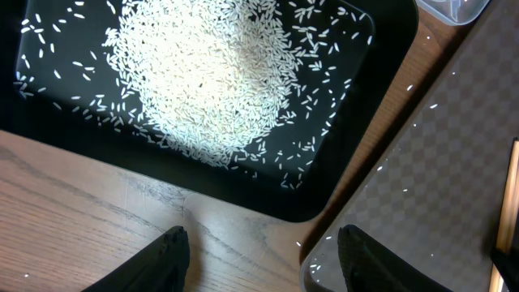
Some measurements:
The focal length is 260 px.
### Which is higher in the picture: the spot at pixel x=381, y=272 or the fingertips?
the fingertips

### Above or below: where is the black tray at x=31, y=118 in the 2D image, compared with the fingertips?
above

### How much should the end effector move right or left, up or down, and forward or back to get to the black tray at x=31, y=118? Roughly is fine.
177 mm to the left / 3 mm up / 118 mm forward

